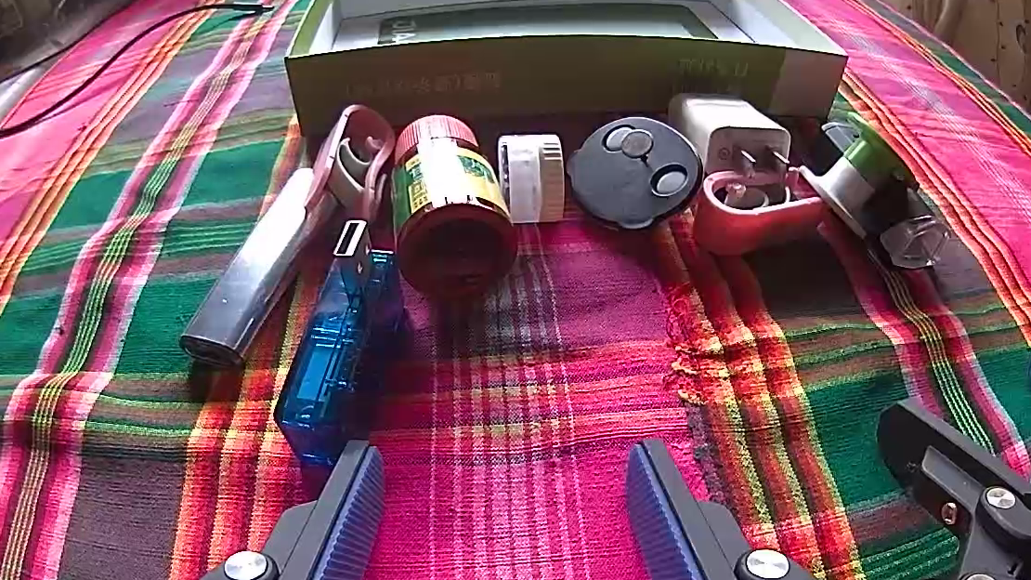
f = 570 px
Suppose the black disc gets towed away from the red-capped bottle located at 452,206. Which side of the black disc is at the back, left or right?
left

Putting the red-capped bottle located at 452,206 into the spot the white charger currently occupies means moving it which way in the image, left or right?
right

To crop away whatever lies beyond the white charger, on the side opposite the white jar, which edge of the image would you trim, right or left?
right

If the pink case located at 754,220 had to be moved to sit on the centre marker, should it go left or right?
left

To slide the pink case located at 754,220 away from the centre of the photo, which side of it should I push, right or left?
left

